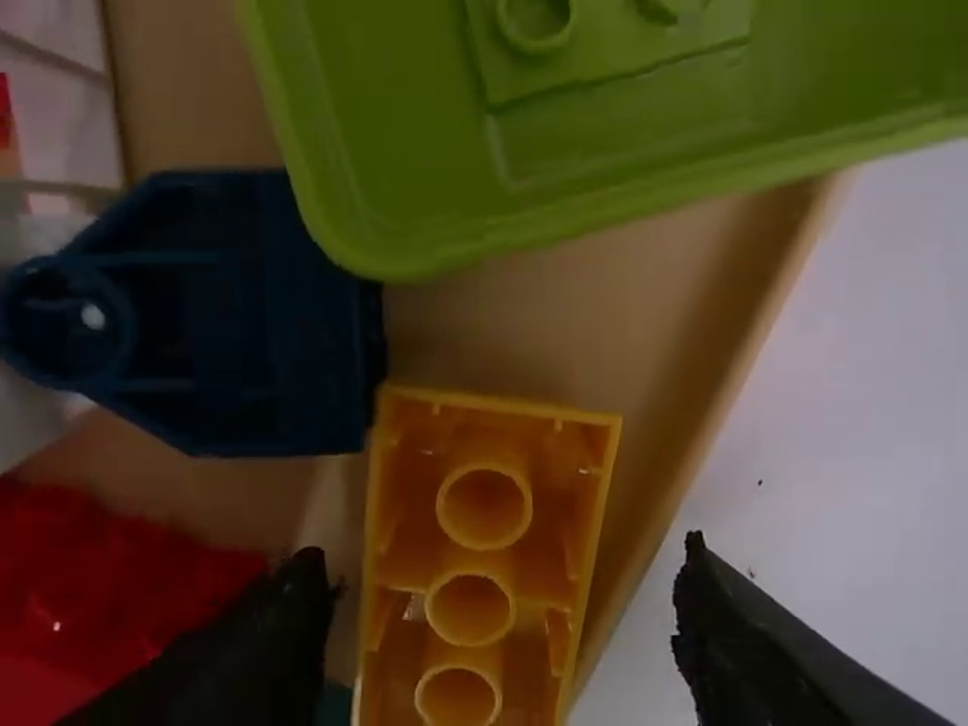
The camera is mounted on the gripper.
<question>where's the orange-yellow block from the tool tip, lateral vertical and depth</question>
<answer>Left 0.2 cm; up 1.9 cm; back 0.8 cm</answer>
